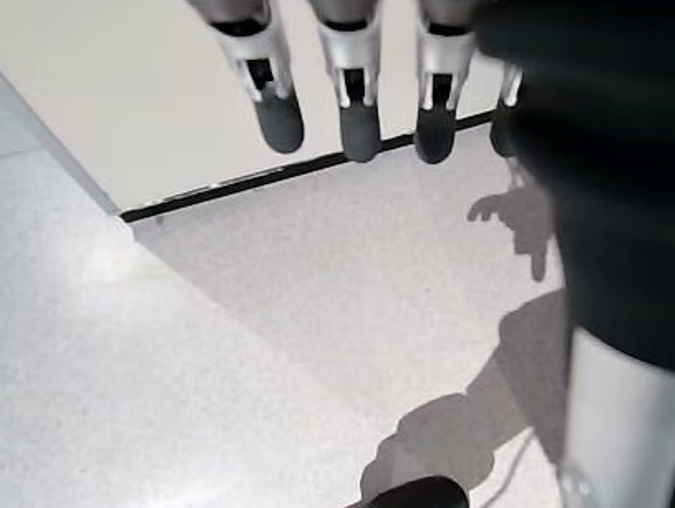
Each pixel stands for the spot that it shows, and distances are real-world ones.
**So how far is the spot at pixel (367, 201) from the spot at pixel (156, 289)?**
That's roughly 29.3 cm.

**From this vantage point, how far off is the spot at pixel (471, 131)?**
Looks like 74.8 cm.

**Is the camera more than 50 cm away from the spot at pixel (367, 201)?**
yes

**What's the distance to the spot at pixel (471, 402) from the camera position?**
The camera is 57.0 cm from the spot at pixel (471, 402).

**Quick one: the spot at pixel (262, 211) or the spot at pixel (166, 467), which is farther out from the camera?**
The spot at pixel (262, 211), by depth.

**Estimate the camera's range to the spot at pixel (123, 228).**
Looks like 71.7 cm.

